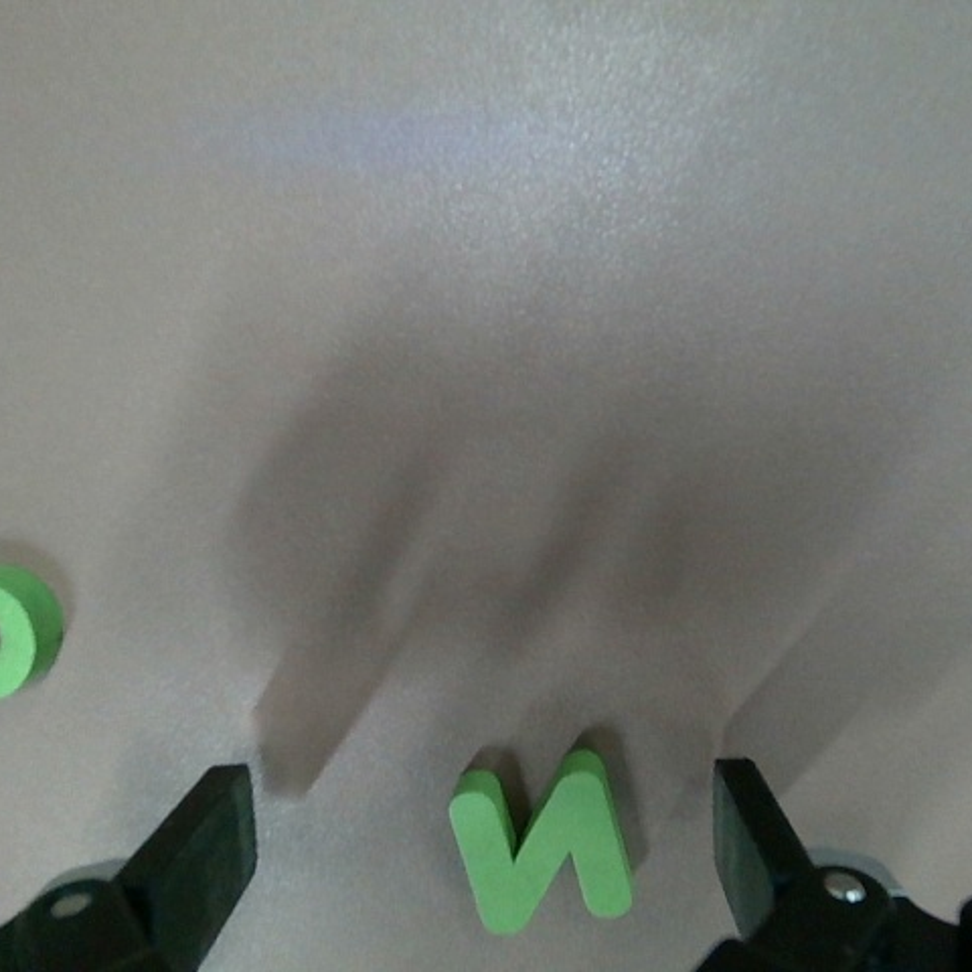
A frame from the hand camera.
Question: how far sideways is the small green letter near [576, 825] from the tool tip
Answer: That's 0.018 metres right.

